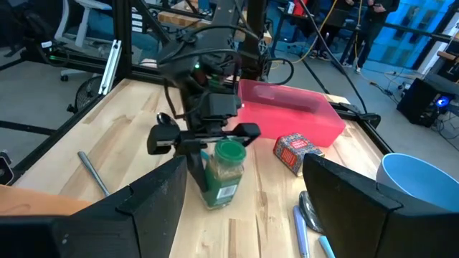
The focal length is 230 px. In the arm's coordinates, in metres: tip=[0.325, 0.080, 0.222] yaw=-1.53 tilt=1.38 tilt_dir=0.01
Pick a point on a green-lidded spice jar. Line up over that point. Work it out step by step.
Green-lidded spice jar: at (224, 167)
Going straight down, the gripper lands: below the image
Error right in the image ≈ 0.003 m
Error up in the image ≈ 0.156 m
Image right, in the arm's axes = (cos(yaw), sin(yaw)) = (cos(-1.53), sin(-1.53)) = (0.041, -0.999)
Image up, in the arm's axes = (-sin(yaw), cos(yaw)) = (0.999, 0.041)
Move = error right * image right + error up * image up = 0.003 * (0.041, -0.999) + 0.156 * (0.999, 0.041) = (0.156, 0.003) m
Goal = tip + move = (0.325, 0.080) + (0.156, 0.003) = (0.481, 0.083) m
Length of the move = sqrt(0.156^2 + 0.003^2) = 0.156 m
Lined up already (within 0.02 m)? 0.156 >= 0.02, so no
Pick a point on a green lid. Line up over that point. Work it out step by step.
Green lid: at (230, 150)
Going straight down, the gripper lands: below the image
Error right in the image ≈ 0.010 m
Error up in the image ≈ 0.177 m
Image right, in the arm's axes = (cos(yaw), sin(yaw)) = (cos(-1.53), sin(-1.53)) = (0.041, -0.999)
Image up, in the arm's axes = (-sin(yaw), cos(yaw)) = (0.999, 0.041)
Move = error right * image right + error up * image up = 0.010 * (0.041, -0.999) + 0.177 * (0.999, 0.041) = (0.177, -0.003) m
Goal = tip + move = (0.325, 0.080) + (0.177, -0.003) = (0.502, 0.077) m
Length of the move = sqrt(0.177^2 + (-0.003)^2) = 0.177 m
Lined up already (within 0.02 m)? 0.177 >= 0.02, so no
